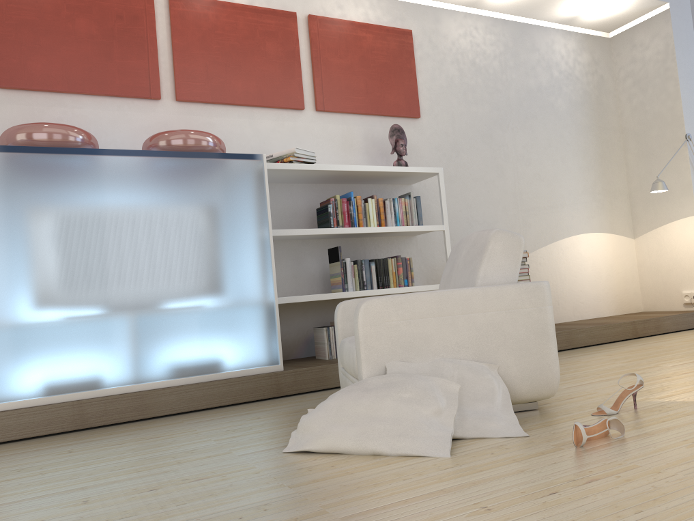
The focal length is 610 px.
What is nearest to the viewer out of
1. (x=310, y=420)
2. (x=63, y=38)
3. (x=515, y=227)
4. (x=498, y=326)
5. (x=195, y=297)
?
(x=310, y=420)

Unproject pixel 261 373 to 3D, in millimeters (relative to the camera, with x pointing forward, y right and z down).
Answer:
(3763, -530, 705)

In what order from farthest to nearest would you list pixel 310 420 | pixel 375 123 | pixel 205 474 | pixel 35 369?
pixel 375 123 > pixel 35 369 > pixel 310 420 > pixel 205 474

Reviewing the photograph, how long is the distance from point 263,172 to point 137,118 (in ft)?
3.53

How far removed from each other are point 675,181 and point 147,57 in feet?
16.7

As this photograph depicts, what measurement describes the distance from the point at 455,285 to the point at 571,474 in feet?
4.44

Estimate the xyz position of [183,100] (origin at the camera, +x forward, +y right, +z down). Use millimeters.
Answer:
(4362, -1180, -1155)

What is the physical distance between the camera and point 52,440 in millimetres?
3073

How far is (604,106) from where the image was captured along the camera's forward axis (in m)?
6.51

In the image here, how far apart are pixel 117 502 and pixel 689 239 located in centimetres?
586

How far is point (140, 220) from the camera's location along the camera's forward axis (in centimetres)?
352

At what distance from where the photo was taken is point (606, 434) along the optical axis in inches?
86.0

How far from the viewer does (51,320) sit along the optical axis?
3257mm

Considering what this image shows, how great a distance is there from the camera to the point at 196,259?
365 centimetres

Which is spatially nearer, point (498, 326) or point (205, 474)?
point (205, 474)

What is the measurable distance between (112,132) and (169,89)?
53cm

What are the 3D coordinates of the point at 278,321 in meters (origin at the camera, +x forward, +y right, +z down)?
(3.85, -0.43, 0.39)

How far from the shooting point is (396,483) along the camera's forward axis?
1.86m

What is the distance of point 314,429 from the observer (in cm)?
236

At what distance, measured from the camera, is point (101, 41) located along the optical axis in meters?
4.14

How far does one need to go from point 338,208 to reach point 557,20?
3.52m

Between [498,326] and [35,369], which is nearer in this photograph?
[498,326]

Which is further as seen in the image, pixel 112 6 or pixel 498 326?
pixel 112 6
